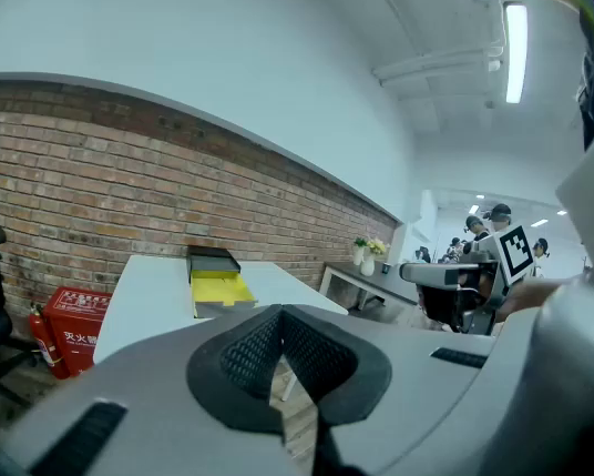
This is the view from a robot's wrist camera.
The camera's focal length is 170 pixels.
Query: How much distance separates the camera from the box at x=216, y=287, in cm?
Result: Approximately 57 centimetres.
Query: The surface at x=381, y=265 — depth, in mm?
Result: Somewhere near 1951 millimetres.
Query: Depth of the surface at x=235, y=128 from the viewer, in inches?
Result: Roughly 25 inches.
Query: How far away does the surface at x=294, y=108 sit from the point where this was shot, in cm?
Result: The depth is 78 centimetres.
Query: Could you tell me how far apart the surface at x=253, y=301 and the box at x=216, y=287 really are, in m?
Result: That's roughly 0.19 metres.
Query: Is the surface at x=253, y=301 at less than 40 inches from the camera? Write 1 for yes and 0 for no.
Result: 1
